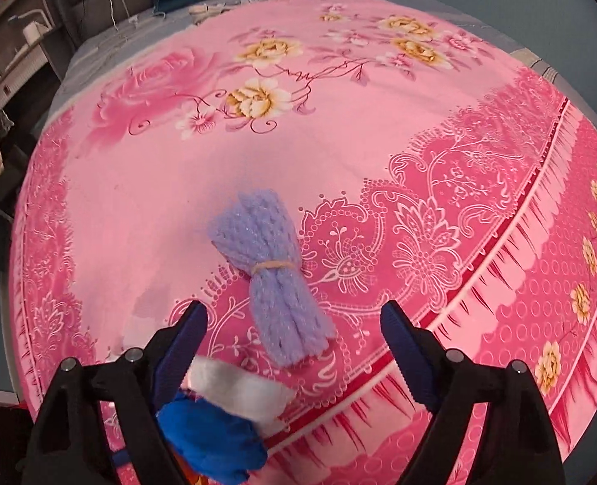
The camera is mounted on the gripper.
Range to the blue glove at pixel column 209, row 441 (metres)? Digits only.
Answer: 0.113
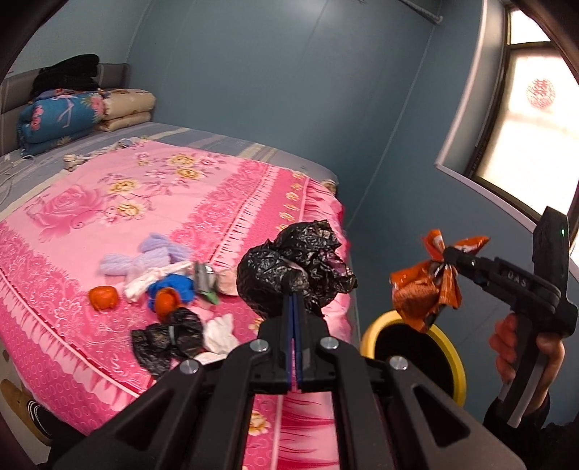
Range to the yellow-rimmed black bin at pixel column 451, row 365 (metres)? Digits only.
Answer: 0.340
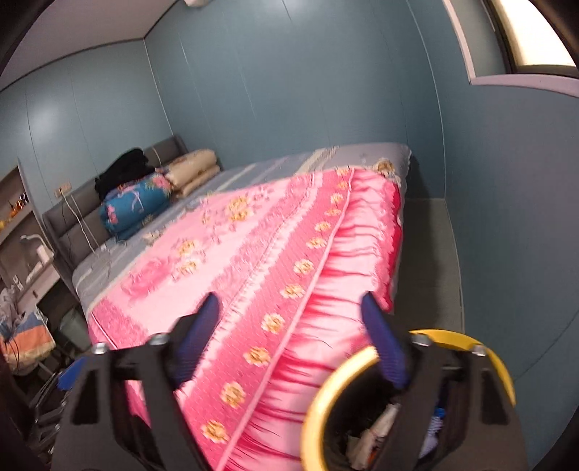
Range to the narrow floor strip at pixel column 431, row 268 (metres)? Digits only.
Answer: 0.975
